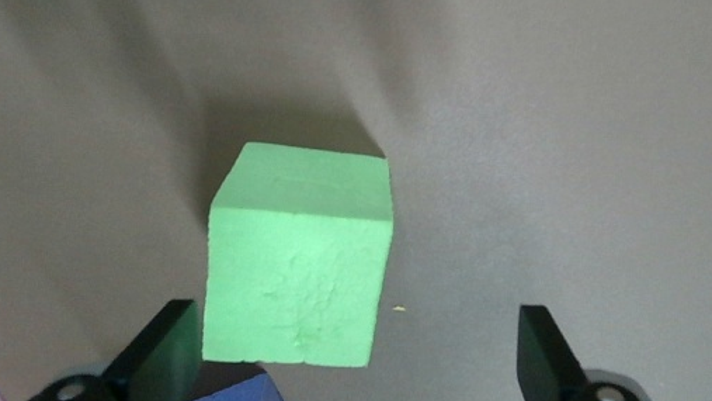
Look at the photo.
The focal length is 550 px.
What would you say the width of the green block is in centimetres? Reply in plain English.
About 5.8 cm across.
